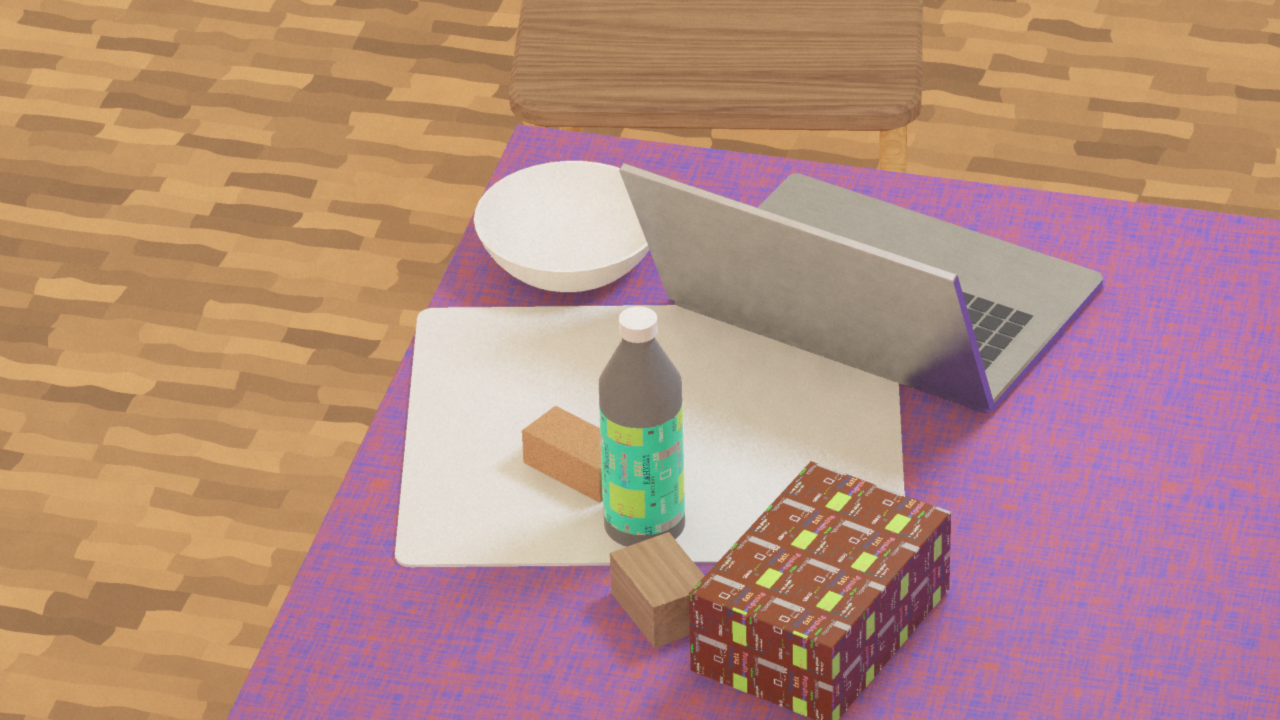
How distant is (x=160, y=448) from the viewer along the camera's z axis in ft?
15.848

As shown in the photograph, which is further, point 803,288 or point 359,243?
point 359,243

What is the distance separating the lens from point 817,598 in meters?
3.293

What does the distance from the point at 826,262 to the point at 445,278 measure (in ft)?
1.362

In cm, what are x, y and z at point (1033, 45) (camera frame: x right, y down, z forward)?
(49.9, -39.9, 543.2)

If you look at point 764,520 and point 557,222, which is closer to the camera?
point 764,520

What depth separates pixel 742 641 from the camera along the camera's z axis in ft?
10.826

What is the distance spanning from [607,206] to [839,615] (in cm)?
65.8

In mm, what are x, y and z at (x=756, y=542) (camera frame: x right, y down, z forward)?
(91, 143, 3348)

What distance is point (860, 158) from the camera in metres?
5.245

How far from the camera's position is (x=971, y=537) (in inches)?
136.88

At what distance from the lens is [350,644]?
3.393 metres

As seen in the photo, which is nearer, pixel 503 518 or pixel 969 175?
pixel 503 518

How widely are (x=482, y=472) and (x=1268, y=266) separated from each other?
2.404 feet

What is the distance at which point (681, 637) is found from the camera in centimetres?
338.7

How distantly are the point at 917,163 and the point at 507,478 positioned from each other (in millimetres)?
1777

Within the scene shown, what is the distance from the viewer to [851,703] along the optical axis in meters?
3.316
